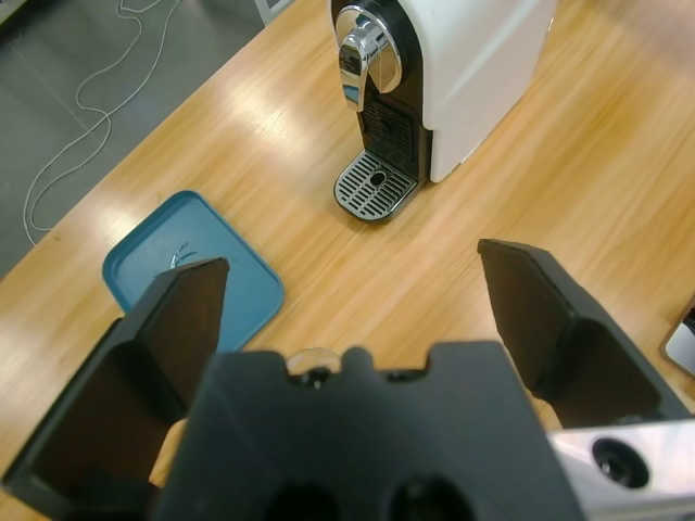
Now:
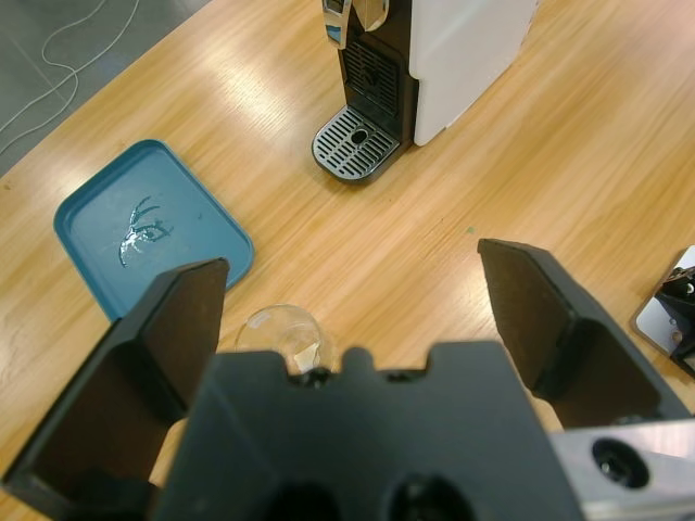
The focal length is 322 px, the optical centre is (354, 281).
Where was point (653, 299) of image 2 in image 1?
[681, 324]
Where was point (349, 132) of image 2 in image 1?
[368, 175]
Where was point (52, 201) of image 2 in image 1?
[100, 250]
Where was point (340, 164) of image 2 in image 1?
[361, 205]
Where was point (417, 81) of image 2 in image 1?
[431, 131]
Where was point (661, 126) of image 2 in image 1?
[679, 147]
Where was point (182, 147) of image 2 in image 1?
[216, 195]
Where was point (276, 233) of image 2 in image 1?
[304, 272]
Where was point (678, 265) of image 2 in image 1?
out of view
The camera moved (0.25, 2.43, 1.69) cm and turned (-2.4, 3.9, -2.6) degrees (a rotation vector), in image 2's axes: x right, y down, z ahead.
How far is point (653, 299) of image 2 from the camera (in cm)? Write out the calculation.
In image 1: (681, 324)
Lens distortion: too large to triangulate
Depth: about 29.6 cm
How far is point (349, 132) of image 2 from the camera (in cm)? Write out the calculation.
In image 1: (368, 175)
Lens distortion: small
Corrected for the turn = (368, 175) rotated by (2.4, -3.9, 2.6) degrees = (351, 160)
Parallax in y = 160 - 132 = 28 px
Pixels from centre = 160 - 281 = -121 px
Depth = (focal length * move down - pixels from centre * move ahead) / parallax = (322 * 2.43 - (-121) * 1.69) / 28 = (782.46 - (-204.49)) / 28 = 986.95 / 28 = 35.2 cm
